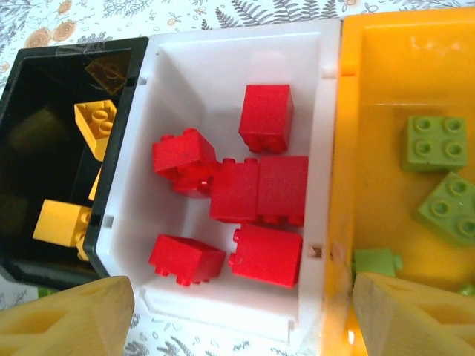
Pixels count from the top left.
Does the extended centerline of the gripper come within 3 cm of the white bin near (178, 74)?
Answer: No.
Left or right: where is the orange-yellow bin near (386, 89) relative to the jaws?
Answer: right
vertical offset of the black bin near (30, 104) from the tool axis in the gripper's frame? Report lengths in centimetres. No need to be exact.
Answer: up: 3
Relative to the hand, does the black bin near (30, 104) fall on the left or right?
Answer: left
in gripper frame, up/down to the orange-yellow bin near (386, 89)? Report lengths in centimetres. No need to be exact.
Answer: up: 4
What's the approach-axis offset to the orange-yellow bin near (386, 89) from the fingertips? Report lengths in centimetres. No need to be exact.
Answer: 13
